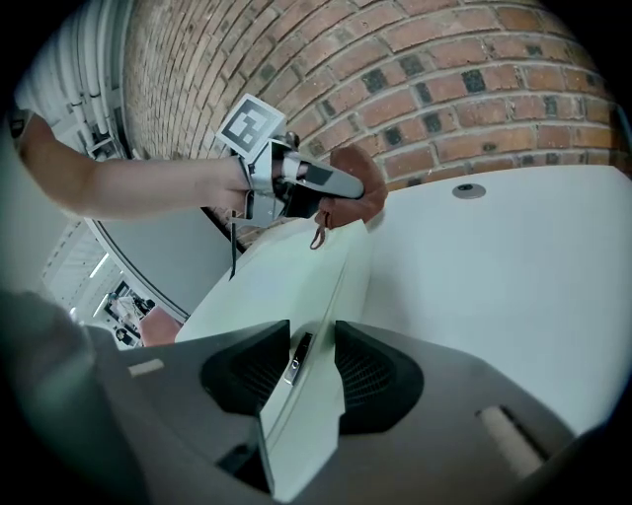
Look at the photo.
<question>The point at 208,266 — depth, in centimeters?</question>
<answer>It's 75.9 cm away.</answer>
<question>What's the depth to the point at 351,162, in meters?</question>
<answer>I'd estimate 0.181 m.</answer>
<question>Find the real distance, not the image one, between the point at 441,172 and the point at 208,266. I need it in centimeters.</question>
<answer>My estimate is 106.5 cm.</answer>
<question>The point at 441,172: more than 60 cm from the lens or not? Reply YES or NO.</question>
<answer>NO</answer>
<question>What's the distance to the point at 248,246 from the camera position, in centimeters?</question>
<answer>I'd say 95.2 cm.</answer>
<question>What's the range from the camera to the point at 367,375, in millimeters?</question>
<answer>Depth: 60 mm.</answer>
